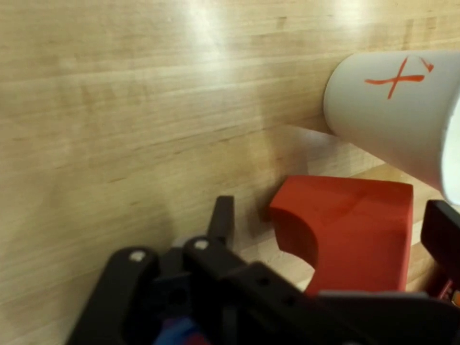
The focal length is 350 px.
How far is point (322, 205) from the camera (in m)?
0.19
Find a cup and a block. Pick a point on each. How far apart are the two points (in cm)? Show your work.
Cup: at (399, 106), depth ≈ 16.9 cm
Block: at (362, 230), depth ≈ 16.8 cm
Difference in the image plane ≈ 6.3 cm
Depth difference = 16.9 - 16.8 = 0.1 cm
Straight-line distance = sqrt(difference in the image plane^2 + depth difference^2) = sqrt(6.3^2 + 0.1^2) = 6.3 cm
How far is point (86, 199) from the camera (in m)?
0.17
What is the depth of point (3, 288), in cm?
15.9
